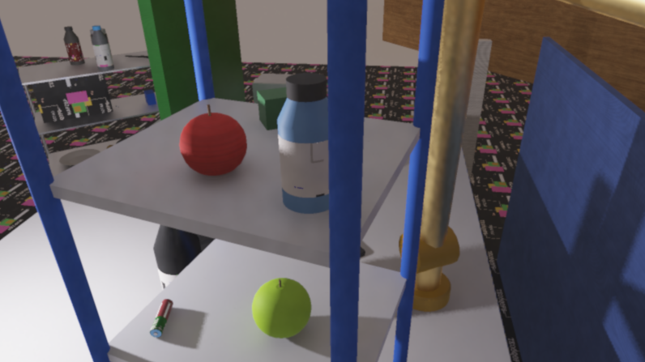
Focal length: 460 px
<question>How far from pixel column 450, row 76 is the battery at column 161, row 318?</question>
<answer>~51.1 cm</answer>
<question>The bottle at column 305, row 144 nearer to the lens than the battery at column 161, row 318? Return a boolean.</question>
<answer>True</answer>
<question>Find which of pixel column 499, row 355 and pixel column 363, row 90 lies farther from the camera.</question>
<answer>It's pixel column 499, row 355.</answer>
<question>How much distance separates the camera from pixel column 429, row 257?</question>
<answer>Maybe 82.9 cm.</answer>
<question>Judging from the image, how far is pixel column 363, row 90 from the bottle at column 305, row 144?</question>
<answer>About 9.2 cm, straight-line.</answer>
